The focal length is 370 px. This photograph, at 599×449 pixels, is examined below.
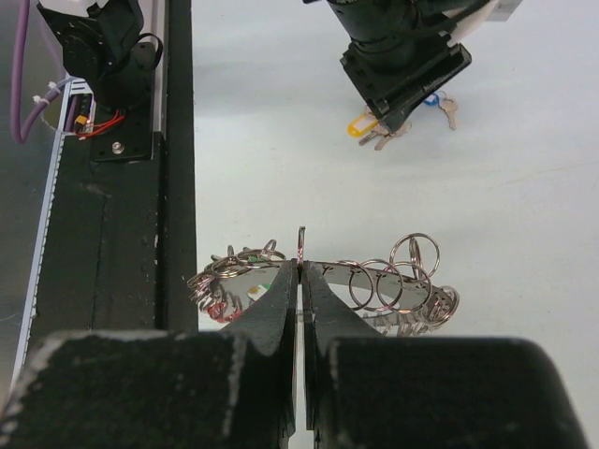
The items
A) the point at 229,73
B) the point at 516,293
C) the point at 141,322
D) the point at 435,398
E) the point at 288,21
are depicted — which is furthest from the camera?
the point at 288,21

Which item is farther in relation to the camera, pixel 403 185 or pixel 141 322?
pixel 403 185

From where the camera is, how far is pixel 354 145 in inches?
18.21

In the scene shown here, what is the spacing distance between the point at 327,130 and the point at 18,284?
0.39 metres

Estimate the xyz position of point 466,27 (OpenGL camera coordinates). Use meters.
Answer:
(0.138, 0.169, -0.307)

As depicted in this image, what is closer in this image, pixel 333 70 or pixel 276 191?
pixel 276 191

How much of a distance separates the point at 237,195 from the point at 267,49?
0.825ft

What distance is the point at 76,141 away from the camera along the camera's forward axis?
451mm

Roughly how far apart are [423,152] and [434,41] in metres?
0.16

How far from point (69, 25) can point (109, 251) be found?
0.23m

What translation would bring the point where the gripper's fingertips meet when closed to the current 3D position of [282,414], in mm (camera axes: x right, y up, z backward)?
(-3, -17, 85)

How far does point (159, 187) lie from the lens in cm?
42.8

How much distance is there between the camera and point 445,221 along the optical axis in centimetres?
41.9

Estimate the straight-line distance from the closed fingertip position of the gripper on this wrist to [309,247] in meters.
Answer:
0.25

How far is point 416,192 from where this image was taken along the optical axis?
43.5 cm

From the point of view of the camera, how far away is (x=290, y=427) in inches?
2.83

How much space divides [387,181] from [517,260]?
0.17 metres

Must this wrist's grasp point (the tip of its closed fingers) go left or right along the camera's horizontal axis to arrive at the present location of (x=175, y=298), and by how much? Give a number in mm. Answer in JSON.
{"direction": "left", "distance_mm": 131}

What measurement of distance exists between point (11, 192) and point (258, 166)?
289 millimetres

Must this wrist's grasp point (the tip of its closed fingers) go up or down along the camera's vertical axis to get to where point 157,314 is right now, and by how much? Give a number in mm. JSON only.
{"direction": "down", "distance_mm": 72}

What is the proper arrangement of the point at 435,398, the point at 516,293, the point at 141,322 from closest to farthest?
the point at 435,398 → the point at 141,322 → the point at 516,293

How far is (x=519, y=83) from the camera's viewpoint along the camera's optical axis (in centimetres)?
51.9

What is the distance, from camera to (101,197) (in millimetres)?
418

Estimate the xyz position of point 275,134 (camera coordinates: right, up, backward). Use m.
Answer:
(-0.036, 0.118, -0.468)

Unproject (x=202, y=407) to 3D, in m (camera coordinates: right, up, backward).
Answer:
(-0.008, -0.015, -0.030)

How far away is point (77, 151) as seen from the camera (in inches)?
17.52
